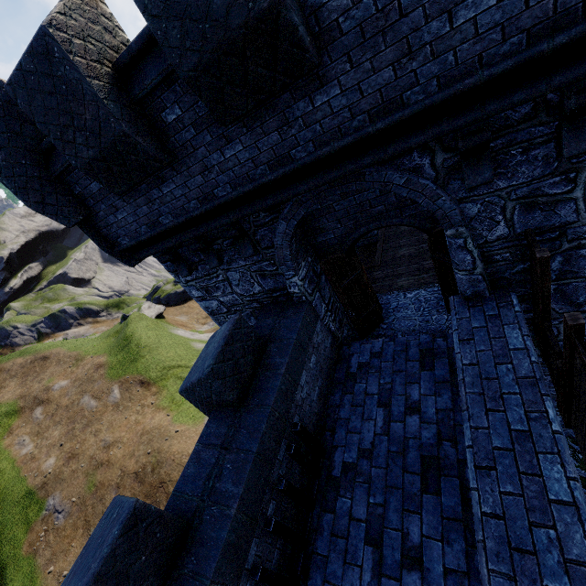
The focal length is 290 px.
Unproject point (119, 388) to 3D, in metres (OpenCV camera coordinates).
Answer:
(-15.22, 8.39, 25.70)

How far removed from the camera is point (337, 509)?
4730 mm

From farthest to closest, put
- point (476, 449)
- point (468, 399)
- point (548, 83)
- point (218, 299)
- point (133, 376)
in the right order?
point (133, 376)
point (218, 299)
point (468, 399)
point (476, 449)
point (548, 83)

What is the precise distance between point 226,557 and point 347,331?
527 centimetres

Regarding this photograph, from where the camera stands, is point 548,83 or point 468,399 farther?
point 468,399

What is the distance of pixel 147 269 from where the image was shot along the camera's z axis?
3115 inches

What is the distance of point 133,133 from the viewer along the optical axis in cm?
398

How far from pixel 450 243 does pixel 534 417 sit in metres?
2.56

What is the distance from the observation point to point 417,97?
3180 millimetres

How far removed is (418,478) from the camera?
14.8 feet

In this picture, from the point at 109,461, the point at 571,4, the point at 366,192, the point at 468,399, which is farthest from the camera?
the point at 109,461

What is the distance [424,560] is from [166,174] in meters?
6.69

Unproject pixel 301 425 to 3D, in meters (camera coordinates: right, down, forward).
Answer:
(0.15, 2.26, 5.00)

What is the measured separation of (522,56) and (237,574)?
21.0ft

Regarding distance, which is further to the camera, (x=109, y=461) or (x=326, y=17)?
(x=109, y=461)

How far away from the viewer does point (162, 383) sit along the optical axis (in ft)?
85.2

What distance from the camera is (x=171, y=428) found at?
69.5 ft

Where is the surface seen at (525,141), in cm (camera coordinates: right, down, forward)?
(282, -184, 356)

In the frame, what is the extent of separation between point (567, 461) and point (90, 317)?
169 ft

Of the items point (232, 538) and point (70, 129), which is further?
point (70, 129)

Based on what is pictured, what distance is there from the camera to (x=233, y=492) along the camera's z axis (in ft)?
13.0

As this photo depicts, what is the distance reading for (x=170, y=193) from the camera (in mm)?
5035

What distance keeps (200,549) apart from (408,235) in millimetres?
9715
